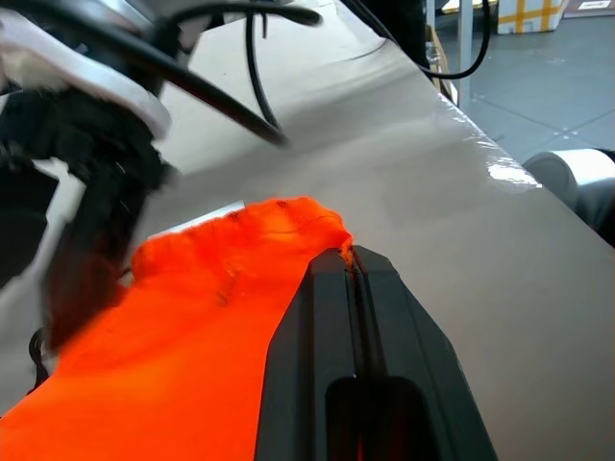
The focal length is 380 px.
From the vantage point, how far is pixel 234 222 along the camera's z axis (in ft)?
0.47

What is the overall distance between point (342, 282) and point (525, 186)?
14.5 centimetres

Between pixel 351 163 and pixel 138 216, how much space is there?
0.12m

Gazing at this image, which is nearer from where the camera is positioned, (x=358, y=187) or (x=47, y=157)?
(x=47, y=157)

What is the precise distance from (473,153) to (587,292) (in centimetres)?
9.9

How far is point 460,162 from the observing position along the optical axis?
20.3cm

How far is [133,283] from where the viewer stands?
0.14 m

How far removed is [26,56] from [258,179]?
0.451ft

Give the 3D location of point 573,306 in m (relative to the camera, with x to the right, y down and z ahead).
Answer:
(0.091, 0.026, 0.129)

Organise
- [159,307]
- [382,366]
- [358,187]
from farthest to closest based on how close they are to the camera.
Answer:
1. [358,187]
2. [159,307]
3. [382,366]

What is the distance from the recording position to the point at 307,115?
0.29 metres

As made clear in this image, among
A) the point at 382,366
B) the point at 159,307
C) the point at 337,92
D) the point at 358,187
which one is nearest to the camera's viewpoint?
the point at 382,366

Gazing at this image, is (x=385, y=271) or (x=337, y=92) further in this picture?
(x=337, y=92)

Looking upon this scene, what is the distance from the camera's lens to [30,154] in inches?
5.07

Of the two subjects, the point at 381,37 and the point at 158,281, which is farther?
the point at 381,37

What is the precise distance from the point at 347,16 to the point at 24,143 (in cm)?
41.1

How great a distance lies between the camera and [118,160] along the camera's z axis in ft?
0.45

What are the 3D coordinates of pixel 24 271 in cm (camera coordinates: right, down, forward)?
(-11.4, 1.6, 15.0)

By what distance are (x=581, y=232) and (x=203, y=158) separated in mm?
228

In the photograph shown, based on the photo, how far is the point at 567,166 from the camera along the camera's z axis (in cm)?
31.2

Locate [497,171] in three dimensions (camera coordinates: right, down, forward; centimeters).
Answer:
(9.6, -3.1, 19.2)

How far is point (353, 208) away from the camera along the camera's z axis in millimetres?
194

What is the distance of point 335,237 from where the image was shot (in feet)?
0.40
